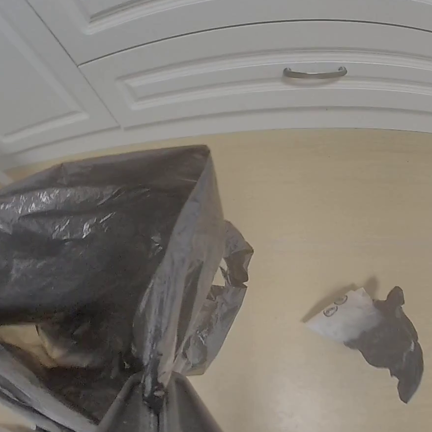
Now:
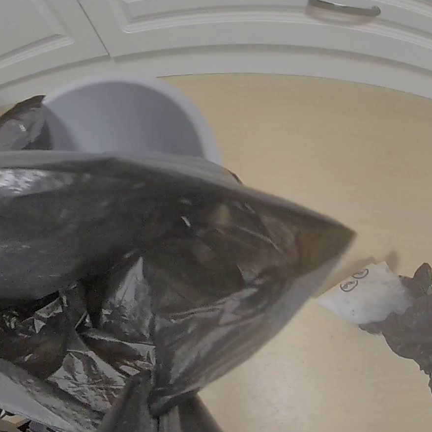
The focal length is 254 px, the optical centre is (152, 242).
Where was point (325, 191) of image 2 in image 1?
[308, 232]
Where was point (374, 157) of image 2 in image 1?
[351, 196]
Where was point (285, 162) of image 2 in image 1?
[273, 210]
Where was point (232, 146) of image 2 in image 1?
[228, 199]
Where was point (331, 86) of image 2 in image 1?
[310, 135]
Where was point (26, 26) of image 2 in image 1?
[47, 104]
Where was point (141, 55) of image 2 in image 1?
[146, 124]
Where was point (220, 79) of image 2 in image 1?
[214, 139]
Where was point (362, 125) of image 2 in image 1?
[340, 167]
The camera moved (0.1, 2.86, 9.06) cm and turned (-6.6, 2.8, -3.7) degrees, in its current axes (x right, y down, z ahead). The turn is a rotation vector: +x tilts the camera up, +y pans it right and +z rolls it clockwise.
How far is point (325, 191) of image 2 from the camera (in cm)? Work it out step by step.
Match in image 1: (308, 232)
Lens distortion: too large to triangulate
Depth by eye: about 34.6 cm
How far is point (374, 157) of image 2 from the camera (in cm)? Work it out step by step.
Match in image 1: (351, 196)
Lens distortion: too large to triangulate
Depth by eye: about 32.7 cm
